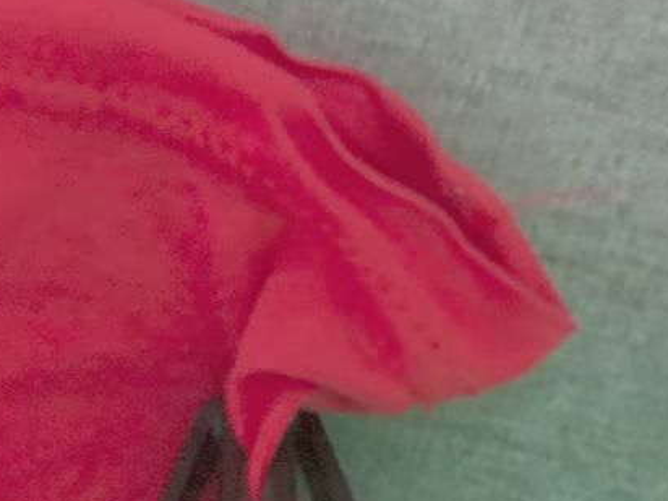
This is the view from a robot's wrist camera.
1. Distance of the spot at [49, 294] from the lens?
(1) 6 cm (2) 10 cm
(2)
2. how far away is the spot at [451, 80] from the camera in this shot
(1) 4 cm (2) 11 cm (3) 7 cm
(2)
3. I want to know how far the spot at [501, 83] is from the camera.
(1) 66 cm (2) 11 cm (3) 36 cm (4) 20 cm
(2)
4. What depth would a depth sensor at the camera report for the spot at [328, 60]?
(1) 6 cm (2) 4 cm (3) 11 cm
(3)
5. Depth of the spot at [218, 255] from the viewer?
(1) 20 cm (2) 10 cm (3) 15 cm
(2)
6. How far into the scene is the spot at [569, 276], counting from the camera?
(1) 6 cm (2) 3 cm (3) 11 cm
(3)
